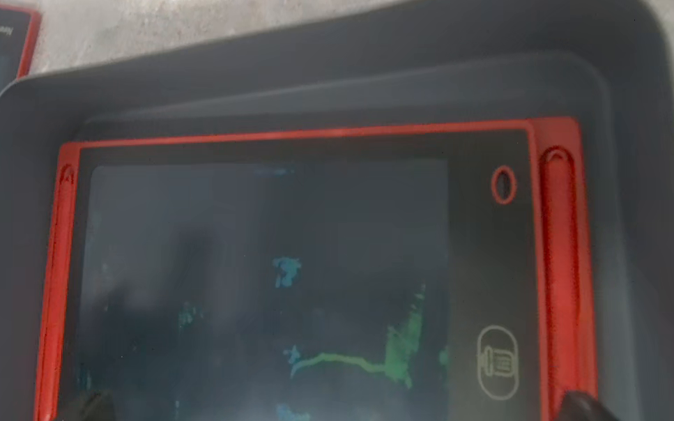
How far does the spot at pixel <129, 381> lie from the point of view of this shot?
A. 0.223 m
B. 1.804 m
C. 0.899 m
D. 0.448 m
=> A
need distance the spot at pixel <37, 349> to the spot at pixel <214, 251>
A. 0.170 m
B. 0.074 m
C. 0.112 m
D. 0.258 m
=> C
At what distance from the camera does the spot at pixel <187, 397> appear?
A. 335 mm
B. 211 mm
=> B
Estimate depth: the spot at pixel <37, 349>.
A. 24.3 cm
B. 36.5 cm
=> A
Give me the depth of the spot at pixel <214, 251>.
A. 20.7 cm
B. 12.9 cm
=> A
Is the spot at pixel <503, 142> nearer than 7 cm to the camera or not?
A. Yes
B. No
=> B
